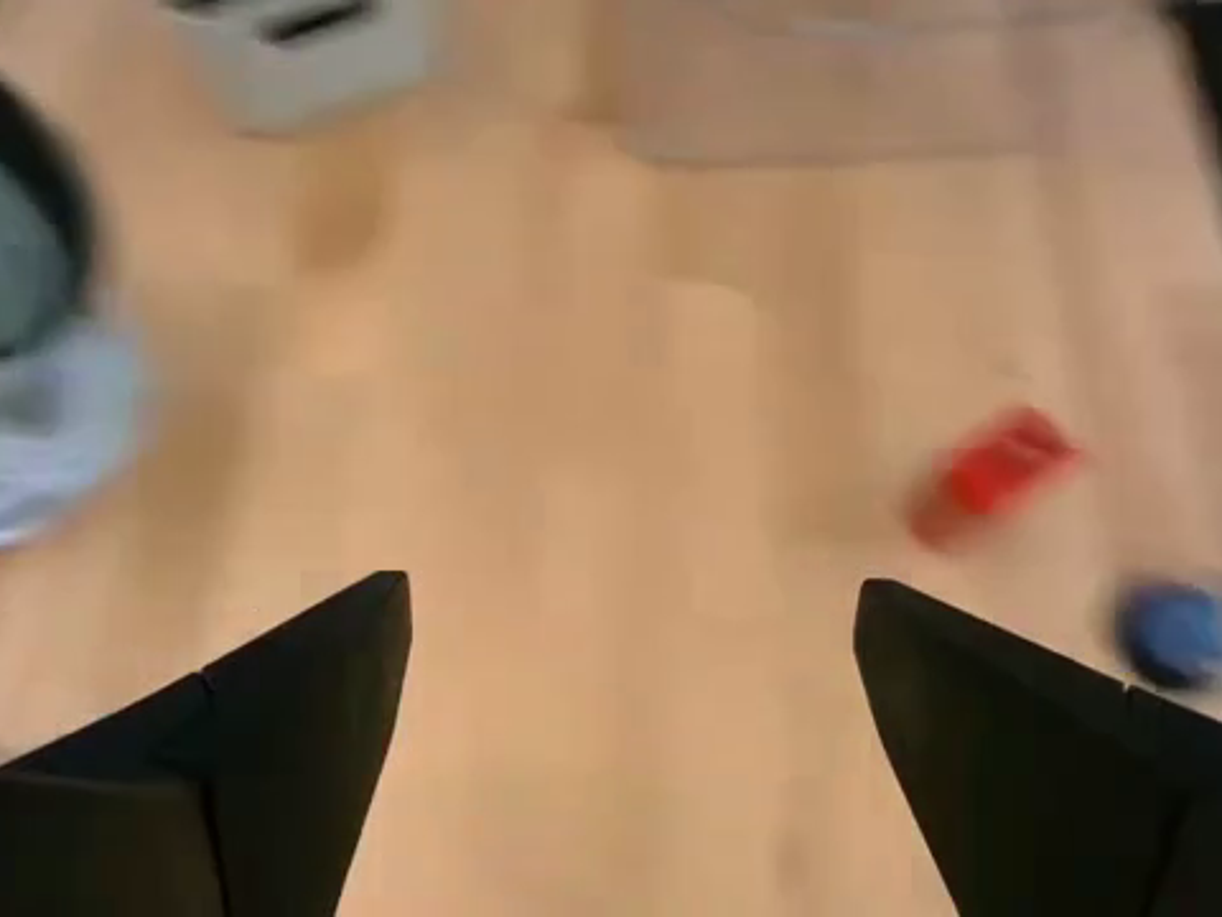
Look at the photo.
the red block width estimate (mm) ... 32
the red block length estimate (mm) ... 71
the red block observed depth (mm) ... 300
